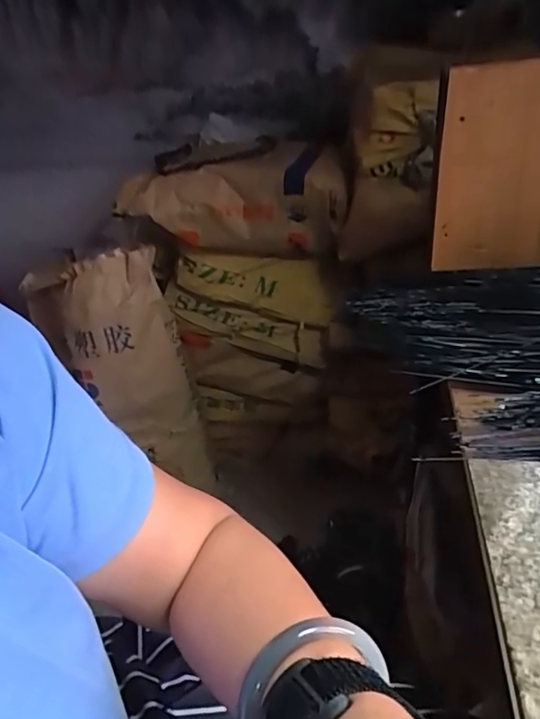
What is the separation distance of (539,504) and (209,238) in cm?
97.8

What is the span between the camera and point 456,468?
0.86m

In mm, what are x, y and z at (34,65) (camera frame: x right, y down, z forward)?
(-752, -939, 1659)

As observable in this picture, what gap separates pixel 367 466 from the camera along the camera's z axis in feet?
4.64

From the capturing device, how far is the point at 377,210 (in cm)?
118.6

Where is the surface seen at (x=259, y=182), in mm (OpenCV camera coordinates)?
(-25, -397, 1166)

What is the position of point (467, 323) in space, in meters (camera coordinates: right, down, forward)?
(0.223, -0.040, 0.587)

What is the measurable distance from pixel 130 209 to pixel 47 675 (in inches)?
44.14

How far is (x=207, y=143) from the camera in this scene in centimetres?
161.2

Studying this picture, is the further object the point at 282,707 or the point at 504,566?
the point at 504,566

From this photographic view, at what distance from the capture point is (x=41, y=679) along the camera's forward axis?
0.20 m

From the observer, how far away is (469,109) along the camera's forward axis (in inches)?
22.91

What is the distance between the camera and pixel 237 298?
4.329 ft

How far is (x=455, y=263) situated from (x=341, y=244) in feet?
1.39

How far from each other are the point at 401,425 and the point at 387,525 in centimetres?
26.1

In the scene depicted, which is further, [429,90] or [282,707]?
[429,90]

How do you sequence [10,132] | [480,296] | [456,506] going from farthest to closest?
[10,132] → [456,506] → [480,296]

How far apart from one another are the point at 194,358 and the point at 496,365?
1.05 metres

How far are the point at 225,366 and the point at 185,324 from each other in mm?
168

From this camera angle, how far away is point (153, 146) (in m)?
1.73

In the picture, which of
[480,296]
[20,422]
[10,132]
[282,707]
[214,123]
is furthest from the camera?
[10,132]

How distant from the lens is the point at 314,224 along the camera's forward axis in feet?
3.74

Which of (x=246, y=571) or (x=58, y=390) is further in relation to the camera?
(x=246, y=571)
